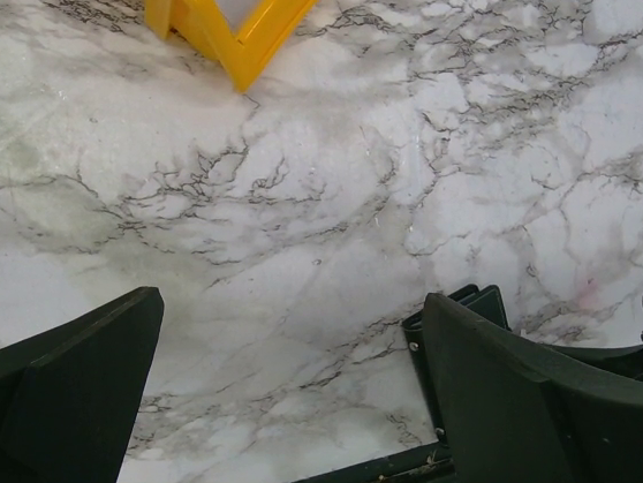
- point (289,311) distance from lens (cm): 29.2
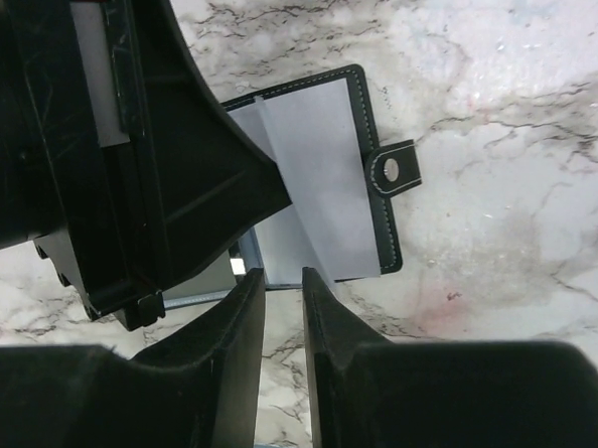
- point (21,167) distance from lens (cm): 8.3
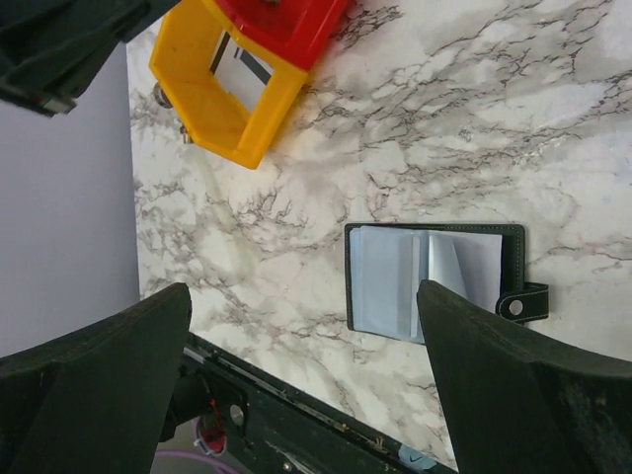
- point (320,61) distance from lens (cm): 37.8
